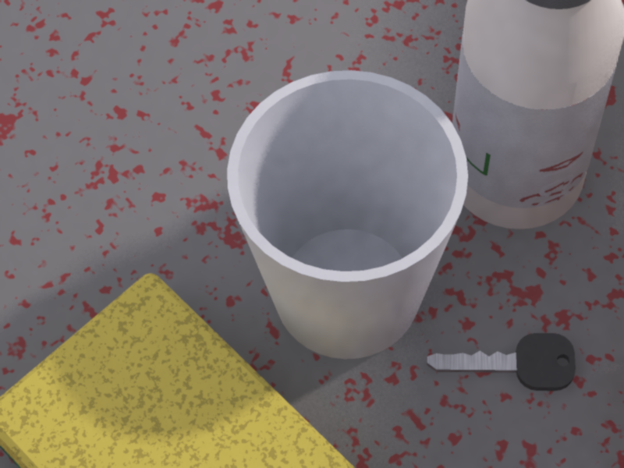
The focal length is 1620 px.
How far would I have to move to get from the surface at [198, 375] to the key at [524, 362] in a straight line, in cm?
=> The distance from the surface at [198, 375] to the key at [524, 362] is 10.3 cm.
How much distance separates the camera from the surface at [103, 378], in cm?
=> The range from the camera to the surface at [103, 378] is 48.4 cm.
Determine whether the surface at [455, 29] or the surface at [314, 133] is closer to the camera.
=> When the surface at [455, 29] and the surface at [314, 133] are compared by distance to the camera, the closer is the surface at [314, 133].
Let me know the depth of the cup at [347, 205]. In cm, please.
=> The camera's distance to the cup at [347, 205] comes out to 51.8 cm.
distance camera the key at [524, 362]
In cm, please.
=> The range from the camera to the key at [524, 362] is 50.8 cm.
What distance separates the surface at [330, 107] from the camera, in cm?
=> The photo places the surface at [330, 107] at a depth of 47.6 cm.
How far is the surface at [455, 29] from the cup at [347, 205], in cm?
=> Measured point to point, the surface at [455, 29] and the cup at [347, 205] are 8.9 cm apart.
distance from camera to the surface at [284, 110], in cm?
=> The camera depth at the surface at [284, 110] is 46.9 cm.
